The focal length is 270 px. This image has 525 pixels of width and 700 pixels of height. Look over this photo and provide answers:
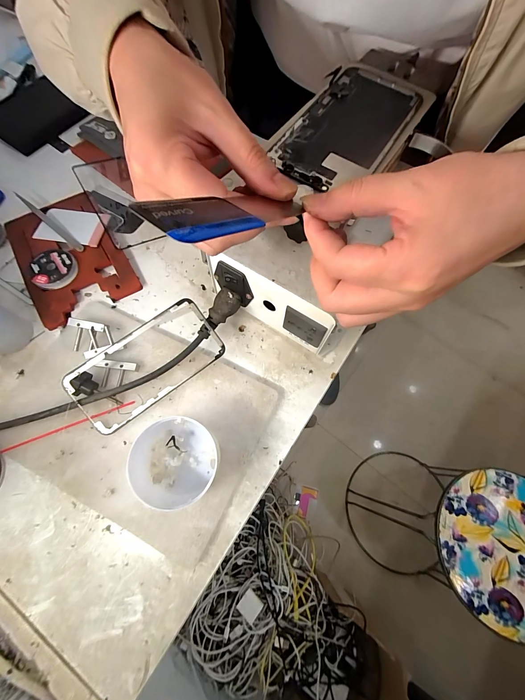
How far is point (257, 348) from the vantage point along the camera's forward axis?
303mm

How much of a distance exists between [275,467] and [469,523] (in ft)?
1.716

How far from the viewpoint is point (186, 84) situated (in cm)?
14.5

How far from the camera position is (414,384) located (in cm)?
99.1

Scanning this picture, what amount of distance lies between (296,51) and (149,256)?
11.04 inches

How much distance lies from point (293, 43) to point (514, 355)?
1362 millimetres

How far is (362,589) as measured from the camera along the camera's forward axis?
817 mm

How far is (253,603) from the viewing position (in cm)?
56.3

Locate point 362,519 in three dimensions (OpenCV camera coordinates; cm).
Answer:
(32.4, 54.5, 88.5)

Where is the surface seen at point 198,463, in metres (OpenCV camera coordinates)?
(-0.058, 0.102, 0.249)

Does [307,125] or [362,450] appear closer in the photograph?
[307,125]

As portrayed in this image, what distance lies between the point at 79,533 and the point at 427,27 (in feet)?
1.585

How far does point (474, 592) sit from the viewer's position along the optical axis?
1.617ft

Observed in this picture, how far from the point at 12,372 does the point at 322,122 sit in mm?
365

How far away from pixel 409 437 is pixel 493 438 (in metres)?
0.317

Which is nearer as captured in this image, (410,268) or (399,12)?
(410,268)

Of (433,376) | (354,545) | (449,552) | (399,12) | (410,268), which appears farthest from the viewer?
(433,376)

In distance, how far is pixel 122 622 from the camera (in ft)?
0.702

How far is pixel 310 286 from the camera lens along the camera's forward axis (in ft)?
0.767

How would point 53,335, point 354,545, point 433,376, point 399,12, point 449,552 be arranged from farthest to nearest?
point 433,376 > point 354,545 > point 449,552 > point 53,335 > point 399,12

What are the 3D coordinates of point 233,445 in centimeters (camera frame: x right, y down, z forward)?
(-2.7, 9.0, 25.8)

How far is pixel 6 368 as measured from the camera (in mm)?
285

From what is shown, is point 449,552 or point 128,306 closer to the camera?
point 128,306
